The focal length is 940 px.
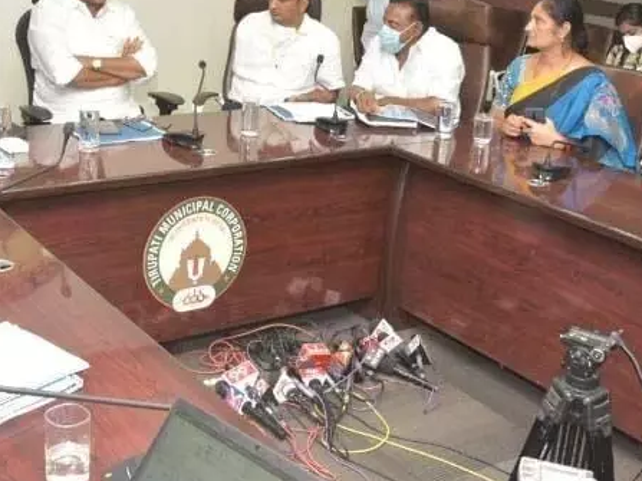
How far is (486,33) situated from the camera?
4.08 metres

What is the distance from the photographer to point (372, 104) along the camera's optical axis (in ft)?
11.4

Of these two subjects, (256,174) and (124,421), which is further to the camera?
(256,174)

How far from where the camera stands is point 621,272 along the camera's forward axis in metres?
2.63

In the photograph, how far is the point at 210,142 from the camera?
9.87ft

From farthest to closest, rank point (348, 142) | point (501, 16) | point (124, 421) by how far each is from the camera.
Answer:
point (501, 16) → point (348, 142) → point (124, 421)

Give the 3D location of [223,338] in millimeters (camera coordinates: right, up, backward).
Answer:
(-330, -325, -3166)

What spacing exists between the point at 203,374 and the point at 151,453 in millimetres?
1772

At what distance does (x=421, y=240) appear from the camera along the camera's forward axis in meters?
3.22

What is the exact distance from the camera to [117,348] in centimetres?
165

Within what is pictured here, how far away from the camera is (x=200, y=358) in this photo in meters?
3.06

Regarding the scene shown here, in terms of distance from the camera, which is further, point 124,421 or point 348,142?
point 348,142

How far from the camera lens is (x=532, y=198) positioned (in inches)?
109

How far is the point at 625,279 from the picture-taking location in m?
2.63

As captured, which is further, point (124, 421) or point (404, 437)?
point (404, 437)

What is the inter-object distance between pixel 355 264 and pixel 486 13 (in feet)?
4.87

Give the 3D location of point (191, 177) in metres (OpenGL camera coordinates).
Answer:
(-0.38, 0.19, -2.73)

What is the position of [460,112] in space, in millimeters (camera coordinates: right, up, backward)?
(571, 531, -3931)

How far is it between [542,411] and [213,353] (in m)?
1.70

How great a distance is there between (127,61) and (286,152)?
1.04 meters

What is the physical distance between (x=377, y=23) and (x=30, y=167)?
9.36 feet

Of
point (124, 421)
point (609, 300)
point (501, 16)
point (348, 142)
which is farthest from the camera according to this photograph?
point (501, 16)

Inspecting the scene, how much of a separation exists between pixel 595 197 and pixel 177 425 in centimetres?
194
